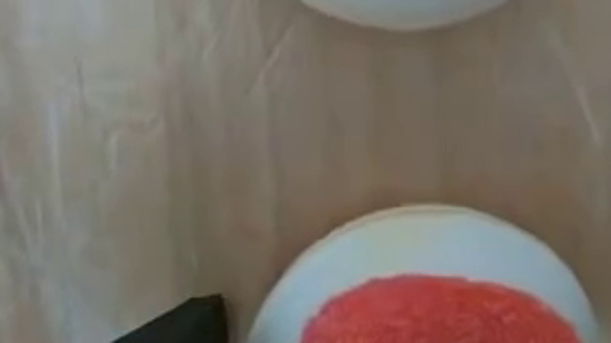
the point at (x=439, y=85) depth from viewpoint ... 10.4 centimeters
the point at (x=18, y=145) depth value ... 10.9 centimeters
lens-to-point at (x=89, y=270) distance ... 11.5 centimeters
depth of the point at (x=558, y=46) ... 10.2 centimeters
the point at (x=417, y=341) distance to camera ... 9.0 centimeters
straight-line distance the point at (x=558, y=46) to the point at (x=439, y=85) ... 1.9 centimeters
